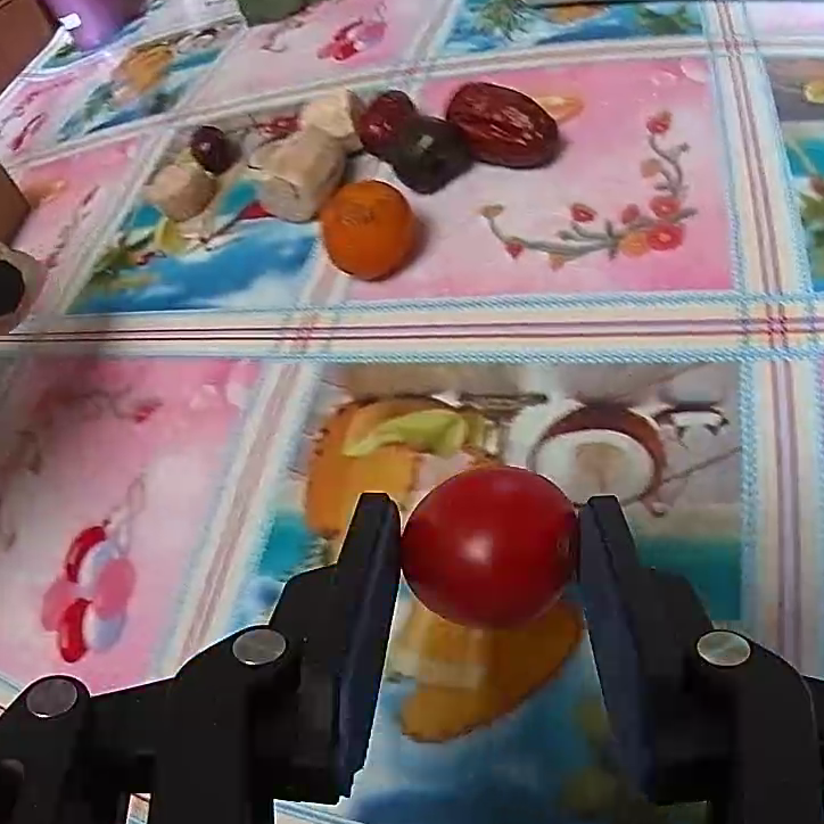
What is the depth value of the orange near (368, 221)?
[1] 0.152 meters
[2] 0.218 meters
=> 2
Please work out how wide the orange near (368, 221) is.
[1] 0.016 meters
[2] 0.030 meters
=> 2
